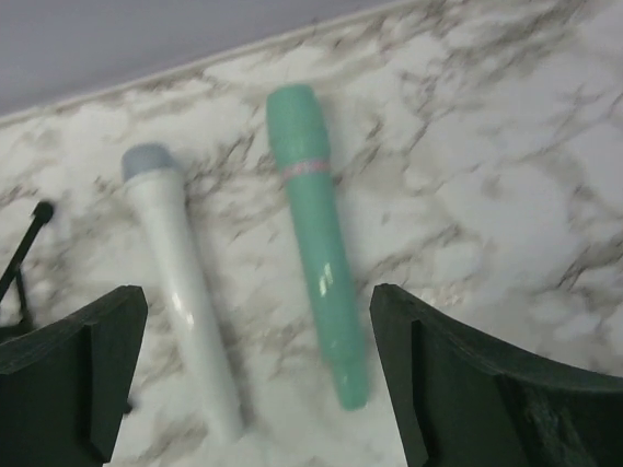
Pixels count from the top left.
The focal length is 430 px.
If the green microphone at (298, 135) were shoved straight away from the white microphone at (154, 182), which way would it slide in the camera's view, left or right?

Right.

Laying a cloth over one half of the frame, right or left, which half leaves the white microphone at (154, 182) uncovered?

Right.

